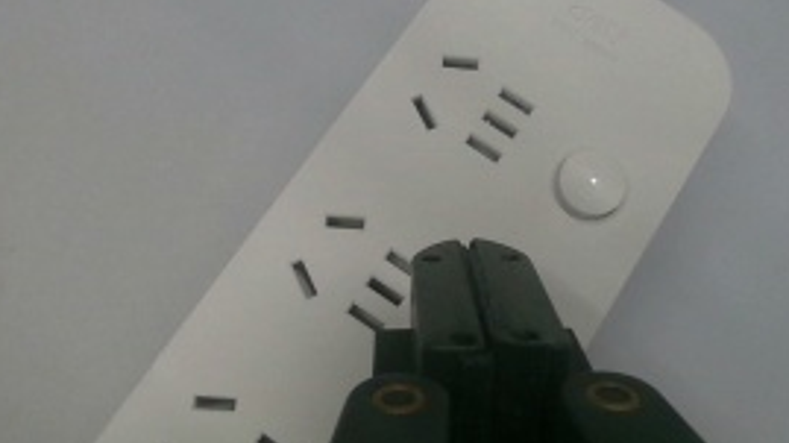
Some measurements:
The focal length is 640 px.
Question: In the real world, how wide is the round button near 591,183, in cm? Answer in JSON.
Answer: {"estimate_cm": 1.4}

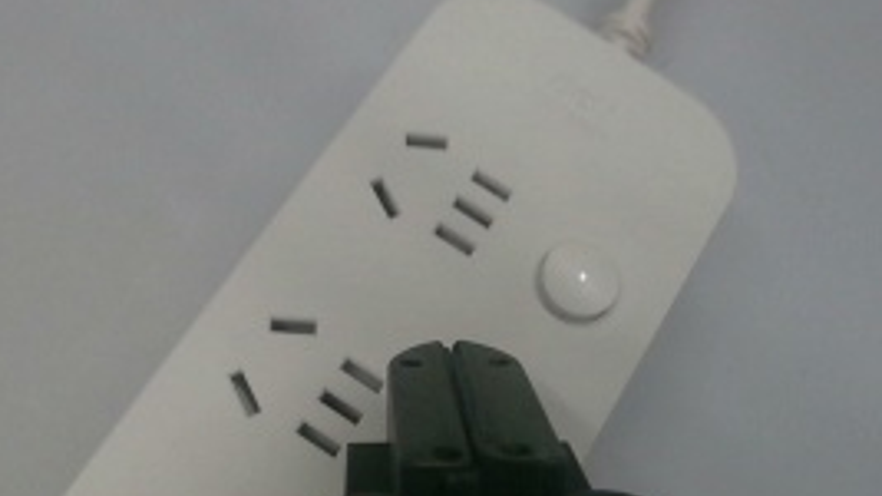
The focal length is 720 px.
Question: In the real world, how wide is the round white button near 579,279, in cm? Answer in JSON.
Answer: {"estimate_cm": 1.4}

